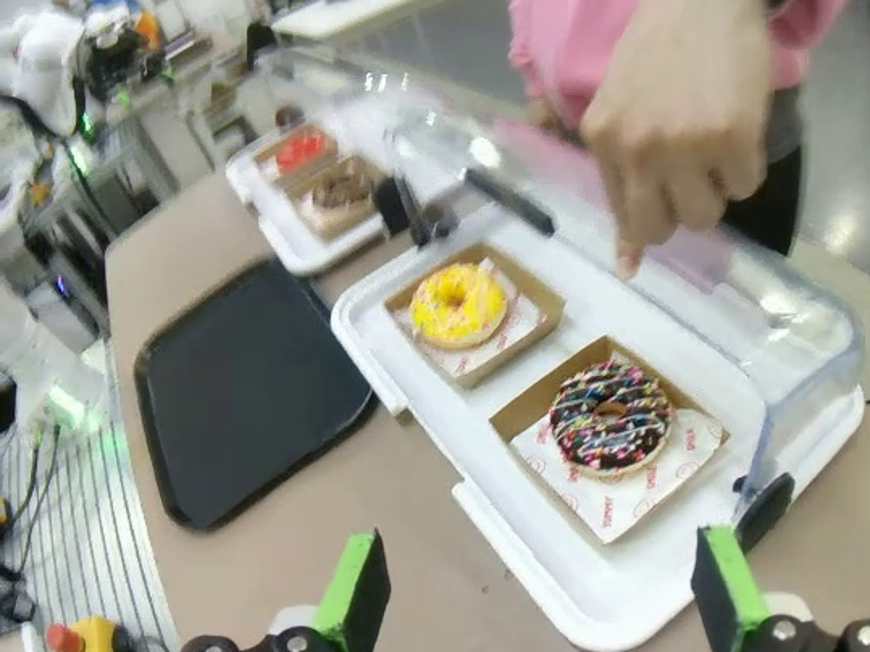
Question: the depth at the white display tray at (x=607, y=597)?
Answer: About 15.0 in.

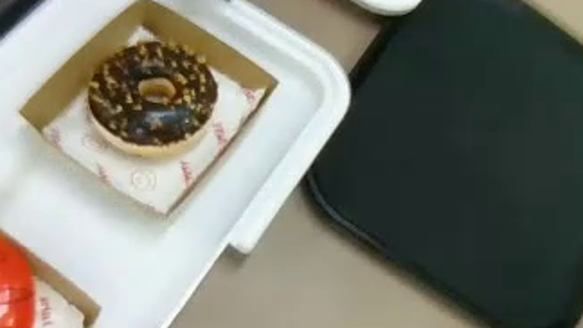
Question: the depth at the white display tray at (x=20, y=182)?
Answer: About 17.5 in.

